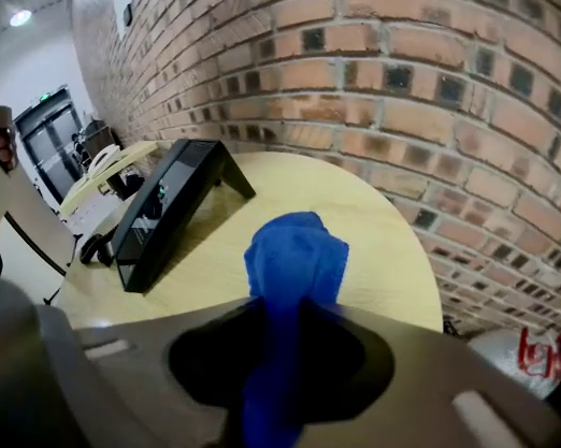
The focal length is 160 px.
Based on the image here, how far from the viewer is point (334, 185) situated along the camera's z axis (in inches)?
10.09

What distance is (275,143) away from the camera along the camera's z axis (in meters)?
0.376

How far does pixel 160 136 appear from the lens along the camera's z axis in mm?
739

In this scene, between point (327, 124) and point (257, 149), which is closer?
point (327, 124)

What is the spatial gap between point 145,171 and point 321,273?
218.7 cm

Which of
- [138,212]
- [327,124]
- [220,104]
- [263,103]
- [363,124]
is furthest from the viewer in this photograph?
[220,104]

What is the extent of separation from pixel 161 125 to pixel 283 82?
759 millimetres

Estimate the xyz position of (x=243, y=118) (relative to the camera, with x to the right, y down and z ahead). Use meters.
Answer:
(-0.098, -0.276, 0.374)

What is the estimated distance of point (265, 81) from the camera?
0.896 feet

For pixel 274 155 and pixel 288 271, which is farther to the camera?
pixel 274 155

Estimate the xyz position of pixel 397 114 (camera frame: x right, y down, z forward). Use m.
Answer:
(0.187, -0.175, 0.195)

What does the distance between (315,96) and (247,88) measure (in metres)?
0.172

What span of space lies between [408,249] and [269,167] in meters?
0.285

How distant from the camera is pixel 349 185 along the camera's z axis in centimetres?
25.1

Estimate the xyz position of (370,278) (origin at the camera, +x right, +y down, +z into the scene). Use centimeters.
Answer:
(8.7, 5.4, 14.2)

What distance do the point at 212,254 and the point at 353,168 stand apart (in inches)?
11.96

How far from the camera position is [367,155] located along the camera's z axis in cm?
27.2

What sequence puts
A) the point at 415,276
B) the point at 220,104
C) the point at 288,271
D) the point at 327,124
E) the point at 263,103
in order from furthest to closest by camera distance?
the point at 220,104, the point at 263,103, the point at 327,124, the point at 415,276, the point at 288,271

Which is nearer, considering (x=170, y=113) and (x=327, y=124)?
(x=327, y=124)

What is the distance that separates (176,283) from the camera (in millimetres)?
159

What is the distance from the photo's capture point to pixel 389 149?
0.240 m

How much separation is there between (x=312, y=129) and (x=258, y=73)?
17.2 cm

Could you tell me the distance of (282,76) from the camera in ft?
0.825
